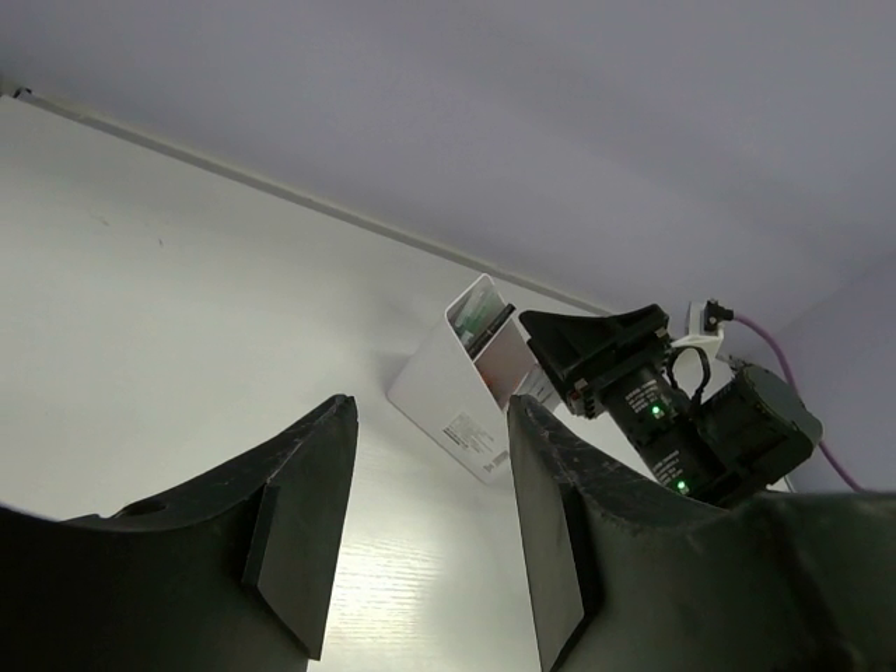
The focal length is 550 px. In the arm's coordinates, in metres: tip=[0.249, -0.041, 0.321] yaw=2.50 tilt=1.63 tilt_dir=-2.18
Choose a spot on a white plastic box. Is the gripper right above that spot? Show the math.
White plastic box: at (455, 395)
Spot straight below the gripper: (213, 664)
Offset right in the picture ≈ 0.144 m
Offset up in the picture ≈ 0.224 m
Picture right, in the arm's axes = (cos(yaw), sin(yaw)) = (cos(2.50), sin(2.50)) = (-0.801, 0.598)
Picture up, in the arm's axes = (-sin(yaw), cos(yaw)) = (-0.598, -0.801)
Move = offset right × picture right + offset up × picture up = 0.144 × (-0.801, 0.598) + 0.224 × (-0.598, -0.801) = (-0.249, -0.093) m
New position = tip + move = (0.249, -0.041) + (-0.249, -0.093) = (0.000, -0.134) m
Length of the move = √((-0.249)² + (-0.093)²) = 0.266 m
Lined up (within 0.02 m)? 0.266 ≥ 0.02, so no
